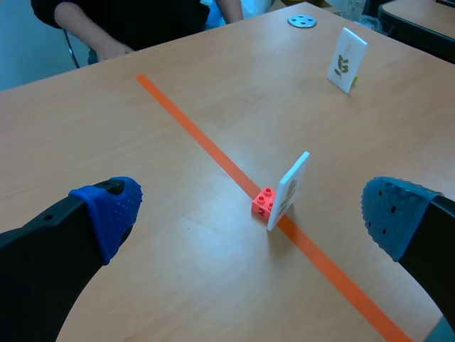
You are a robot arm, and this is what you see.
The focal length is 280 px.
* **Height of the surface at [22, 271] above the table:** 0.248 m.
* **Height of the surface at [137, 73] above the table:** 0.000 m.
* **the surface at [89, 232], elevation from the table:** 0.233 m.
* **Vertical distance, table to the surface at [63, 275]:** 0.235 m.
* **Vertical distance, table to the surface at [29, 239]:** 0.251 m.
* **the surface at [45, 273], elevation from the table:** 0.241 m.
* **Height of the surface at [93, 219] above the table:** 0.235 m.
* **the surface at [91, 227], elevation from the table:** 0.233 m.
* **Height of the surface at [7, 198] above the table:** 0.000 m.
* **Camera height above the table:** 0.313 m.
